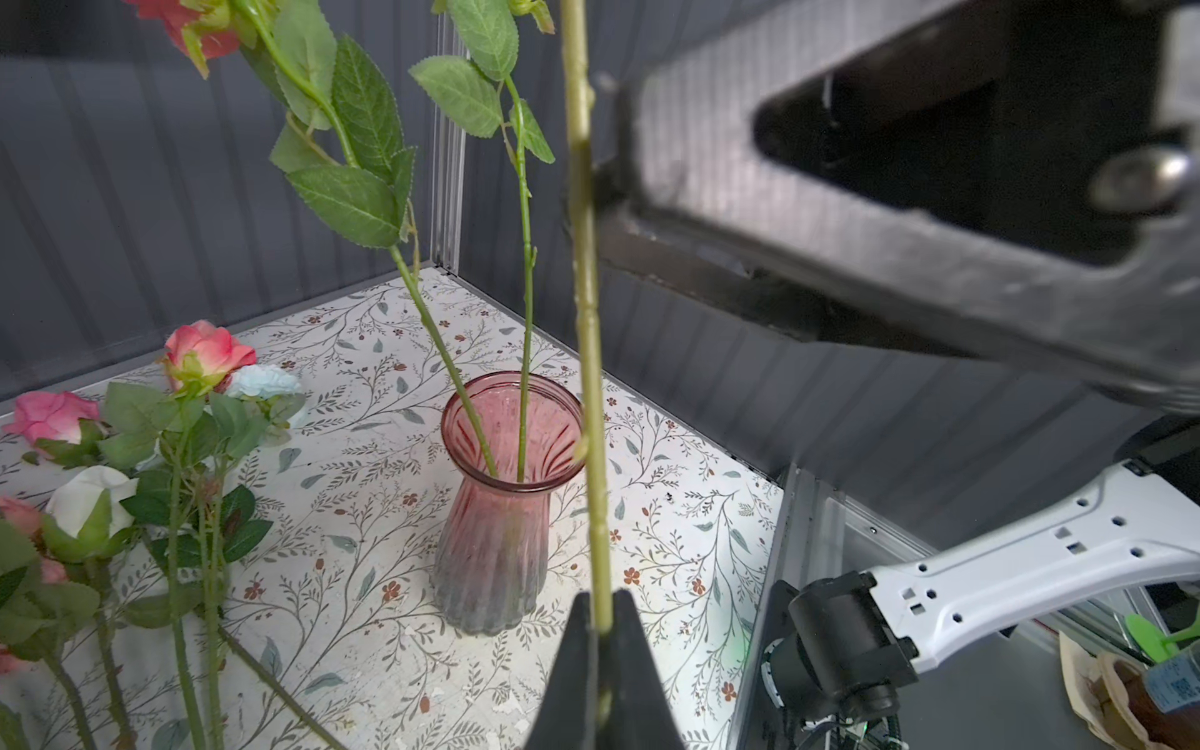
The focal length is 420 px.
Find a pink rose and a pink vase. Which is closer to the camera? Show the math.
Pink rose: at (206, 352), depth ≈ 41.4 cm
Pink vase: at (489, 569), depth ≈ 31.6 cm
Depths: 31.6 < 41.4
Answer: pink vase
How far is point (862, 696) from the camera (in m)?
0.317
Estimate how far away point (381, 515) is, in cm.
42.9
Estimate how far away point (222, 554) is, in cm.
36.0
